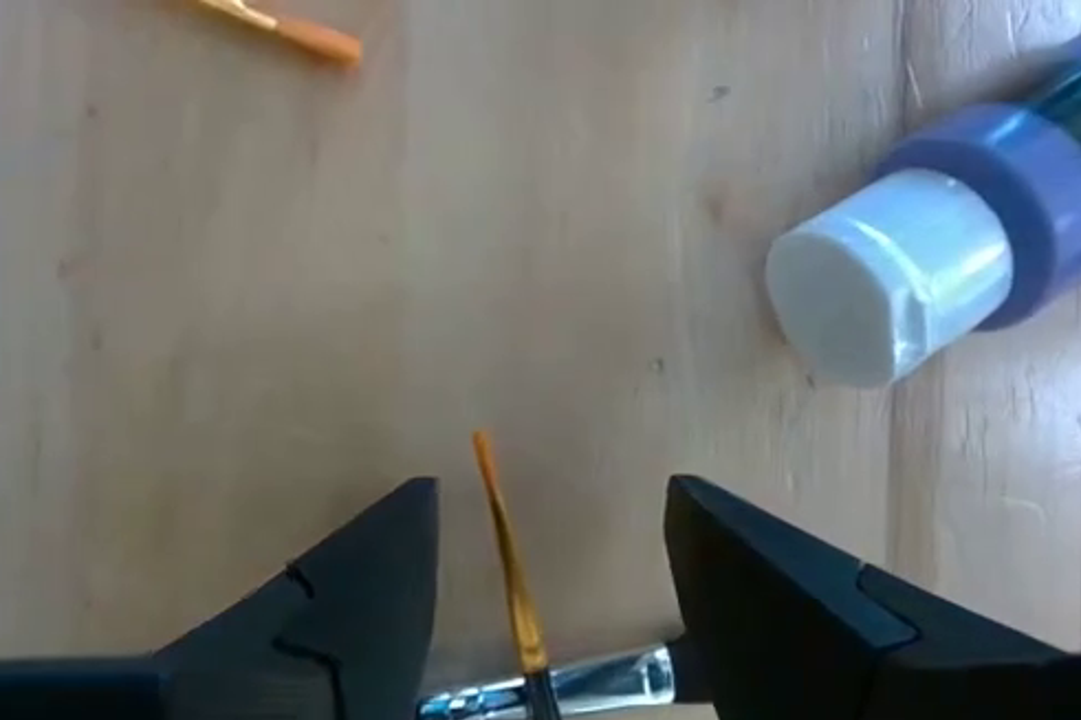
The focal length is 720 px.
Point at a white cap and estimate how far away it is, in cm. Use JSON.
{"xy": [892, 267], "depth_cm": 9.6}
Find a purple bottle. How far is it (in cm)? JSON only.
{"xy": [1020, 190], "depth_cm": 9.7}
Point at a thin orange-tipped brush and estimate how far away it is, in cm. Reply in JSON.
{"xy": [320, 40], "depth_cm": 10.7}
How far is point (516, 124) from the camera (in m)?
0.115
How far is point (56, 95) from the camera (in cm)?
10.1
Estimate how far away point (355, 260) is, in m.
0.109
